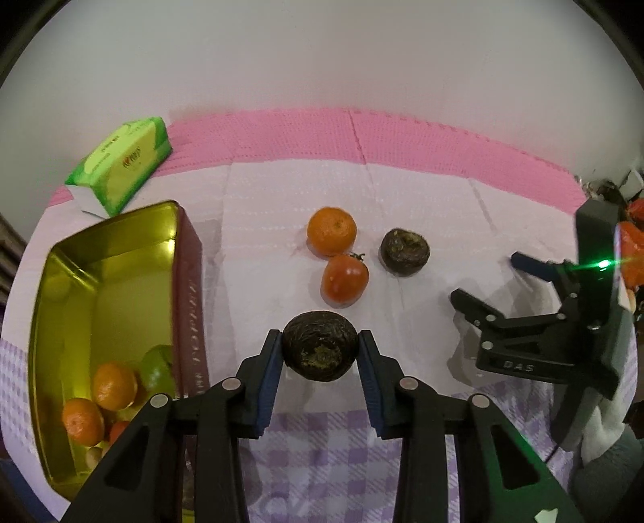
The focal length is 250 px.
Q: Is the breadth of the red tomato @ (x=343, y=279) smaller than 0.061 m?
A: yes
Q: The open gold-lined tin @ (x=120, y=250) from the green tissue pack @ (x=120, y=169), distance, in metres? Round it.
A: 0.10 m
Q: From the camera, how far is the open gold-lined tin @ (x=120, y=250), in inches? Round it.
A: 7 in
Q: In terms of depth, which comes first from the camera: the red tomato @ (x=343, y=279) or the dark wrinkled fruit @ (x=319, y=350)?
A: the dark wrinkled fruit
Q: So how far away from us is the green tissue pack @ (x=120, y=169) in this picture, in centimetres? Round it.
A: 20 cm
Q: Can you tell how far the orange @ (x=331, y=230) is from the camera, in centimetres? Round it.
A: 18 cm
